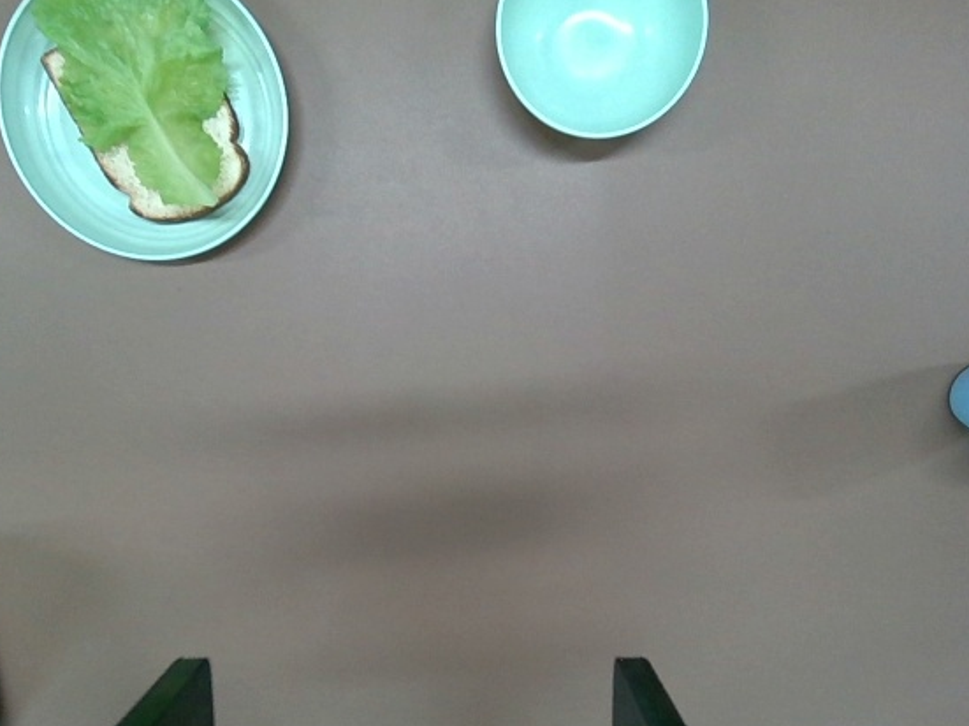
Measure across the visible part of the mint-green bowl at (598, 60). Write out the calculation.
Actual size ~ 12.9 cm
Edge pixels: (502, 62), (700, 62)
Apparent size = 700 - 502 = 198 px
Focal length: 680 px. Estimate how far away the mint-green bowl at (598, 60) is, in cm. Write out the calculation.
Depth = focal length * actual size / apparent size = 680 * 12.9 / 198 = 44.3 cm
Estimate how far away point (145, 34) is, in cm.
45.2
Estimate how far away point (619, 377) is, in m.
0.538
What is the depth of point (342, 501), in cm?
55.8
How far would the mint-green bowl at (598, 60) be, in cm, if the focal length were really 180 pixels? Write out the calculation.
Depth = focal length * actual size / apparent size = 180 * 12.9 / 198 = 11.7 cm
